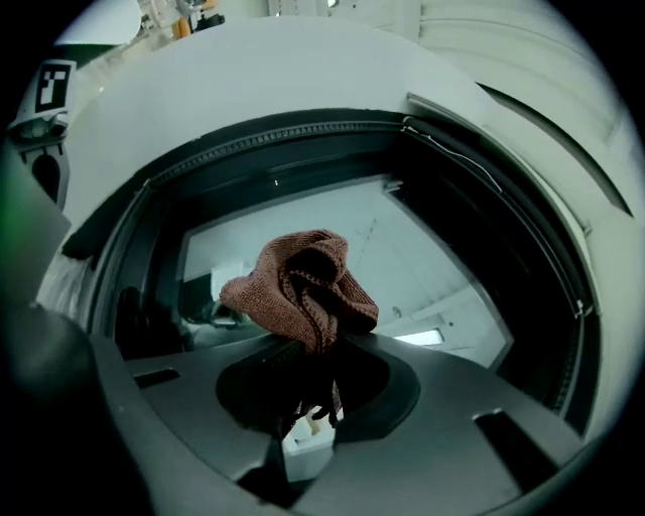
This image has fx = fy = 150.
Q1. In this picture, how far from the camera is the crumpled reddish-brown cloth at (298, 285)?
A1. Looks like 4 inches.

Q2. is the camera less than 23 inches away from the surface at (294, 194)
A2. yes

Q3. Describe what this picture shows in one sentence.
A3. A wide-angle camera view shows a dark gripper with a crumpled brown cloth at its tip, in front of a shiny glass-like panel set in a dark frame with a pale surround.

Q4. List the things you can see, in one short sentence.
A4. A brown cloth, a dark gripper, a shiny panel in a dark frame, a pale surround and a black-and-white square marker.

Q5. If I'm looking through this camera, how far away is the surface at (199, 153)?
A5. 10 inches or so.

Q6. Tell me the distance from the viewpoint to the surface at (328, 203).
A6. Around 21 inches.

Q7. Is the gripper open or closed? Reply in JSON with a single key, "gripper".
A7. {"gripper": "closed"}

